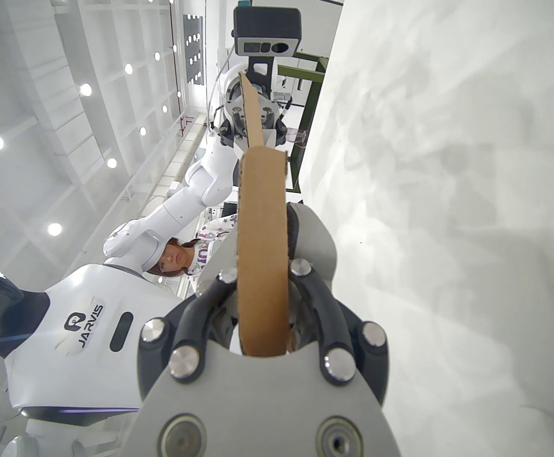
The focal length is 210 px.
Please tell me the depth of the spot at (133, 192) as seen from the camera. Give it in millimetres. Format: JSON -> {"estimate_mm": 5231}
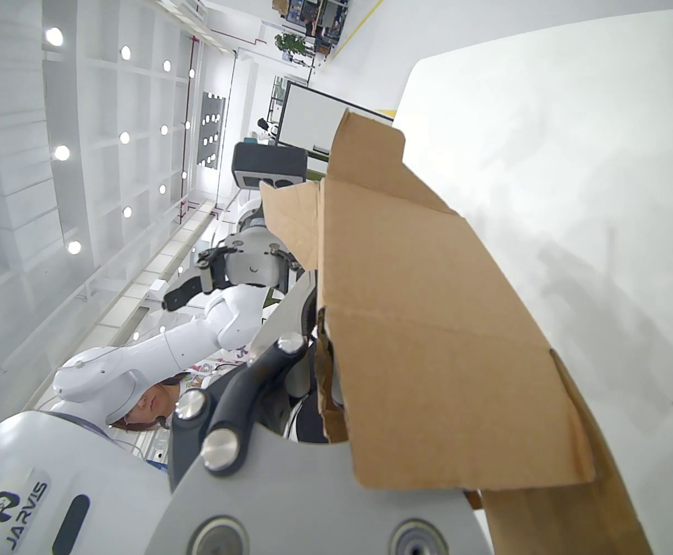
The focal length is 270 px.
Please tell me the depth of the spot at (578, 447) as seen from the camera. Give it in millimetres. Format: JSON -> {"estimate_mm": 62}
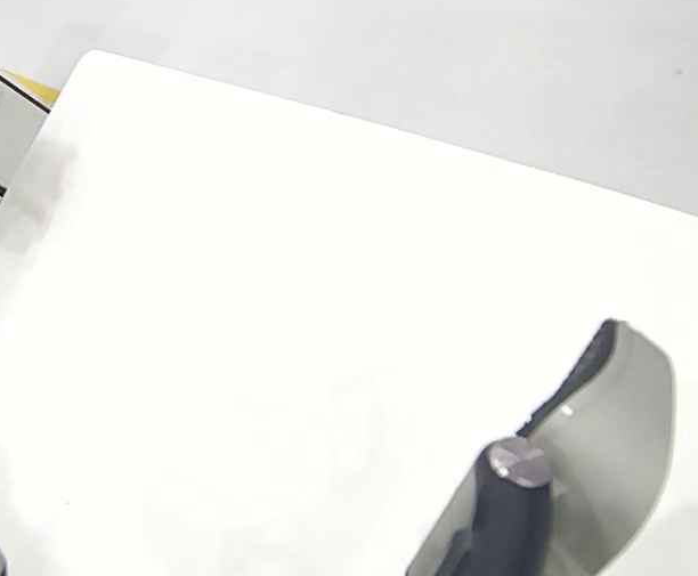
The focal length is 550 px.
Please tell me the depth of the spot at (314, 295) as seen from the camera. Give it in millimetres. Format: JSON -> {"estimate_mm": 393}
